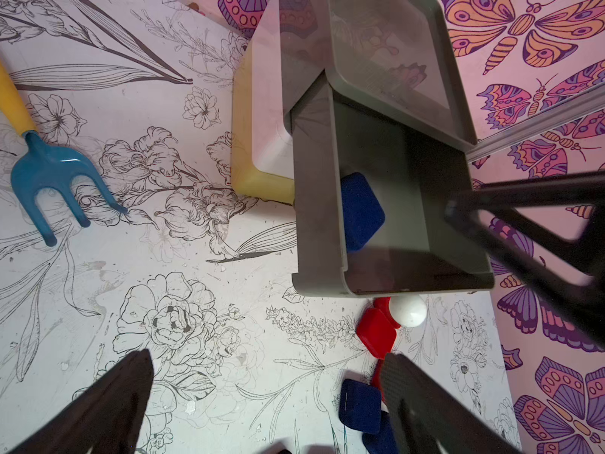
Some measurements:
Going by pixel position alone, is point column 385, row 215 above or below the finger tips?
above
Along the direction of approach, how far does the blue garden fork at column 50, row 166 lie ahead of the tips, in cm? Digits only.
20
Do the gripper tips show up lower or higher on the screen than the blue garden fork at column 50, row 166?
lower
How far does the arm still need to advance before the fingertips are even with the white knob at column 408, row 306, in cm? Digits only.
10
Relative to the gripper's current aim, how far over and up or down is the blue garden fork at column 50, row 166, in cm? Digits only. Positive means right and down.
(-22, -2)
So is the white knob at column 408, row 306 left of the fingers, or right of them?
right
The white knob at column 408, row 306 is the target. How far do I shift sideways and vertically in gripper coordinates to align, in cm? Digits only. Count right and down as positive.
(12, 7)
